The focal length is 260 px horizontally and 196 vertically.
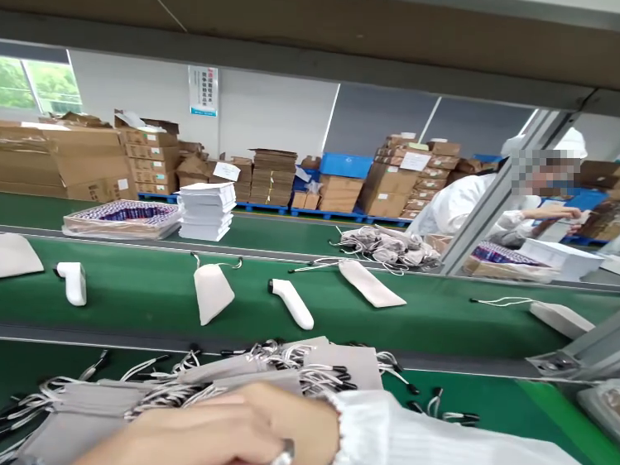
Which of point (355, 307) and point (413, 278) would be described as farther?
point (413, 278)

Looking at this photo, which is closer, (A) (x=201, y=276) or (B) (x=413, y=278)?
(A) (x=201, y=276)

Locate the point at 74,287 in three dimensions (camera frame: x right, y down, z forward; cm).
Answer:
(-38.8, 11.6, 36.7)

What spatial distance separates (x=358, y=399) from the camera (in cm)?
17.5

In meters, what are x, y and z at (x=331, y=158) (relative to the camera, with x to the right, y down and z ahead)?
(0.217, -1.059, 3.067)

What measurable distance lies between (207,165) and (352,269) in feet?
10.24

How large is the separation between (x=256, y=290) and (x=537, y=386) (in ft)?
1.51

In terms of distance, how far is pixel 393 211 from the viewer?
11.491 ft

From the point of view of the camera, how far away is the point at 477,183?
1052 millimetres

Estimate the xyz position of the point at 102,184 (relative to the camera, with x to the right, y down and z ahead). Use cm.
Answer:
(-90.8, -28.1, 107.1)

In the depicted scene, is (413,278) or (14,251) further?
(413,278)

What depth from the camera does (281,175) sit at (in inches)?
123.52

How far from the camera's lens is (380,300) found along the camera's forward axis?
1.670 feet

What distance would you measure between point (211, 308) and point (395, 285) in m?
0.44

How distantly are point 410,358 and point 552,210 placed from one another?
913 mm

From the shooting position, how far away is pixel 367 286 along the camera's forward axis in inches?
21.35

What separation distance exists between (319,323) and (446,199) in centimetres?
93.3

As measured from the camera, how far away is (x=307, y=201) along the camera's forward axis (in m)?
3.49

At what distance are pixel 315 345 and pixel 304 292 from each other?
7.91 inches

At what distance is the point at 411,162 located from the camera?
10.254 feet

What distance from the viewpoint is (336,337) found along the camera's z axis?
1.293ft
